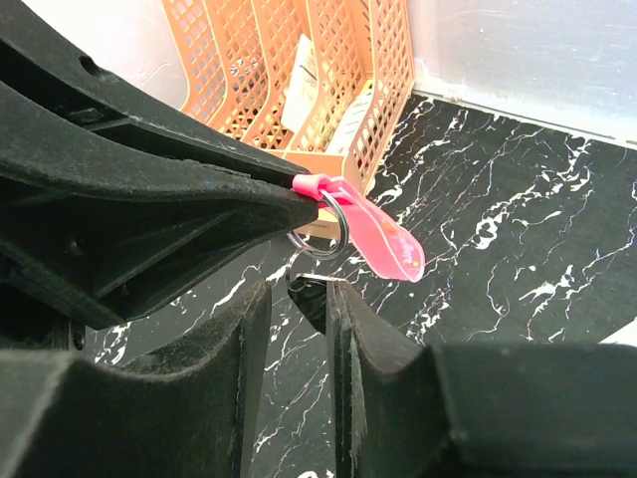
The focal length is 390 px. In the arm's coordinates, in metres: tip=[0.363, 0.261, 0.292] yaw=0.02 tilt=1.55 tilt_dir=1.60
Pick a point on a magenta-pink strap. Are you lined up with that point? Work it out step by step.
Magenta-pink strap: at (385, 244)
Where the gripper would land if lowered straight down: (298, 286)
Offset right in the picture ≈ 0.034 m
Offset up in the picture ≈ 0.026 m
Picture right, in the arm's axes = (cos(yaw), sin(yaw)) = (cos(0.02), sin(0.02)) = (1.000, 0.020)
Picture up, in the arm's axes = (-sin(yaw), cos(yaw)) = (-0.020, 1.000)
Move = offset right · picture right + offset up · picture up = 0.034 · (1.000, 0.020) + 0.026 · (-0.020, 1.000) = (0.033, 0.027) m
Goal = tip + move = (0.363, 0.261) + (0.033, 0.027) = (0.396, 0.288) m
Distance to move = √(0.033² + 0.027²) = 0.043 m
Lined up (within 0.02 m)? 0.043 ≥ 0.02, so no
